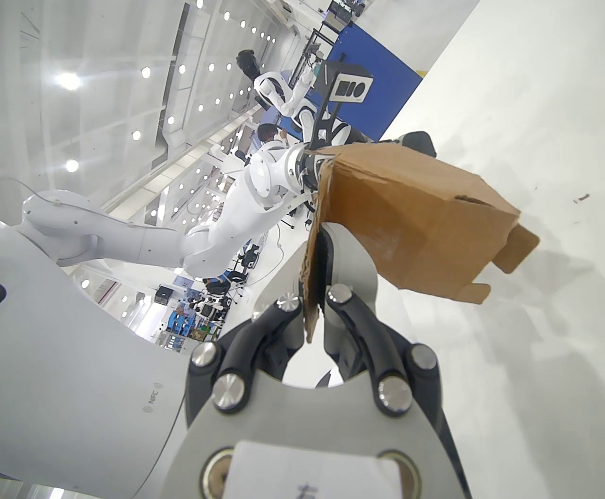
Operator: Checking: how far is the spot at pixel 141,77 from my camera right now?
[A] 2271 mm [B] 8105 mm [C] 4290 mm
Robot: [C] 4290 mm
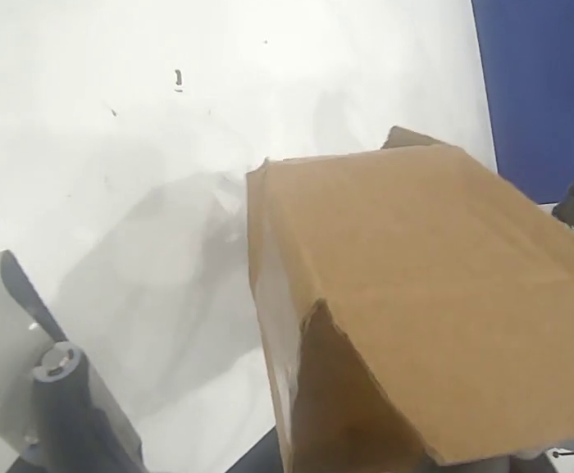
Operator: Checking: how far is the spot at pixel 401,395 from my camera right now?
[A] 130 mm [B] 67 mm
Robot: [B] 67 mm
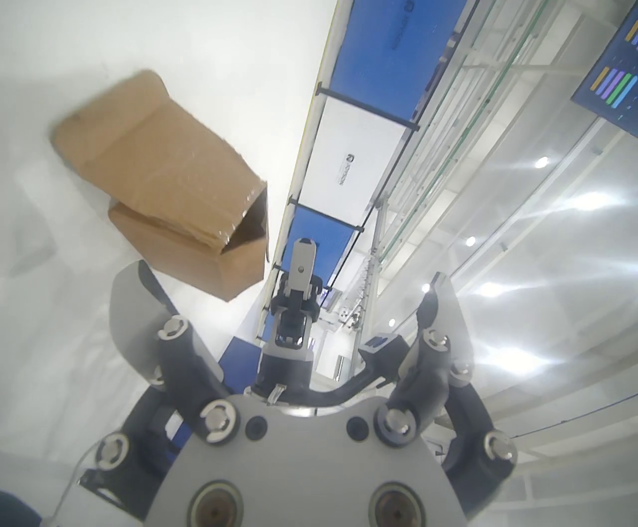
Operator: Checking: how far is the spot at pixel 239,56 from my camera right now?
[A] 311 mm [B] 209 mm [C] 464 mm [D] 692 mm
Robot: [B] 209 mm
